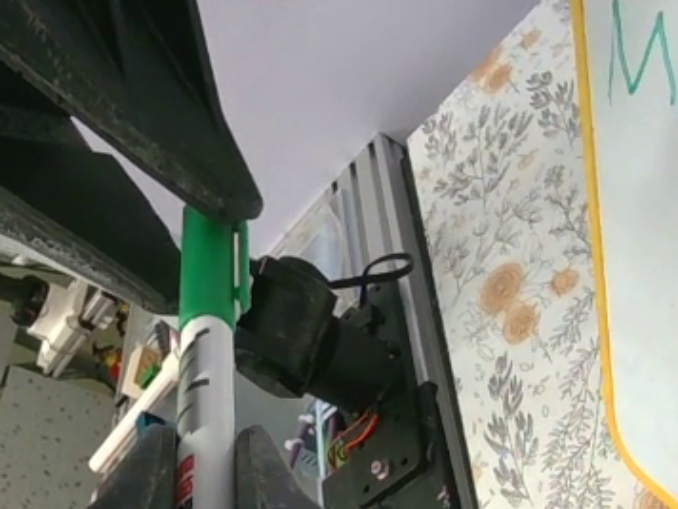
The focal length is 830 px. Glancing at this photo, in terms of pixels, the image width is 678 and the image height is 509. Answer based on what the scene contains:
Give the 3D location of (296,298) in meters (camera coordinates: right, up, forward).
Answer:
(-0.031, -0.031, 0.572)

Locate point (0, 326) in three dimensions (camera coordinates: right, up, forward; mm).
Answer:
(-1149, -240, 2658)

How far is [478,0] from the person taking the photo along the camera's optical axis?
791 millimetres

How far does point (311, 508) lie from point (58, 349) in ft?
4.968

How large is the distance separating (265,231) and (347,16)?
261 millimetres

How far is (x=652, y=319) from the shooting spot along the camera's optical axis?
1.167 ft

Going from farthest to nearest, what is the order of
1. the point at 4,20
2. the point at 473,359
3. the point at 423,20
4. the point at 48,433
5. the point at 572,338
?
the point at 48,433 → the point at 423,20 → the point at 473,359 → the point at 572,338 → the point at 4,20

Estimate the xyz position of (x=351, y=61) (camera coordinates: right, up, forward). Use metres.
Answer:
(0.007, 0.183, 0.821)

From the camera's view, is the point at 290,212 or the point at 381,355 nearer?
the point at 381,355

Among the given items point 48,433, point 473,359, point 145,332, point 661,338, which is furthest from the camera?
point 48,433

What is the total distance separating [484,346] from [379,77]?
351mm

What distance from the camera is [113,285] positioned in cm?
17.9

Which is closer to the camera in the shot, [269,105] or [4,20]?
[4,20]

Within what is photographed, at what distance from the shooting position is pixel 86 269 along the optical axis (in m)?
0.178

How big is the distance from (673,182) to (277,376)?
32.7 cm

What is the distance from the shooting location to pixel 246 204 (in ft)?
0.566

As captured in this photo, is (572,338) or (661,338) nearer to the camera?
(661,338)

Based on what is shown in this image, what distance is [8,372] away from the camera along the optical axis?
8.502ft

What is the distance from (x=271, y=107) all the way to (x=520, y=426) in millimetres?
453

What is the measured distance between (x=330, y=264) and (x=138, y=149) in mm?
656

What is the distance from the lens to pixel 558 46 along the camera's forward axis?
68.6 centimetres

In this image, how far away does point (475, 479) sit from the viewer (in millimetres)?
524

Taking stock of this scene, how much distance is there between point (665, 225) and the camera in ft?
1.077
